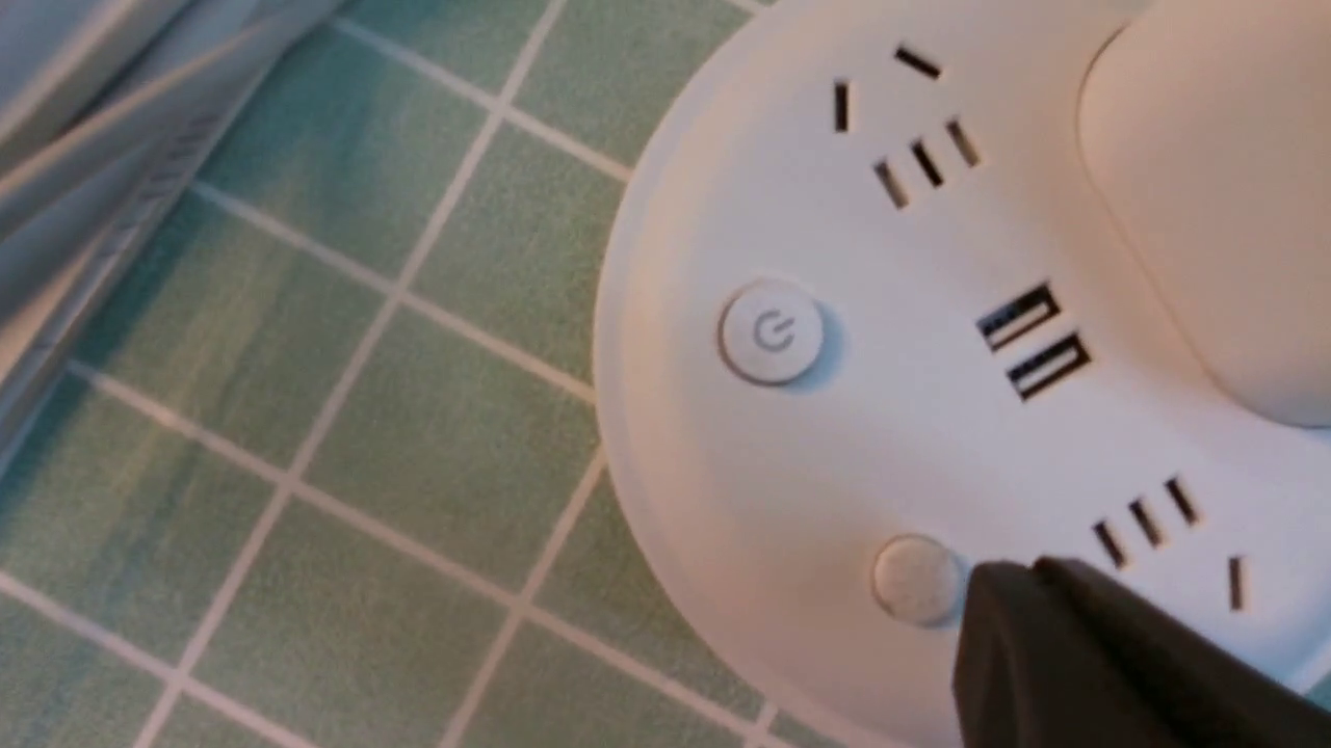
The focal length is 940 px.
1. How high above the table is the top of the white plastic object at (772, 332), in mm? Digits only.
33
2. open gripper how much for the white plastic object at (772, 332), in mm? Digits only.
15
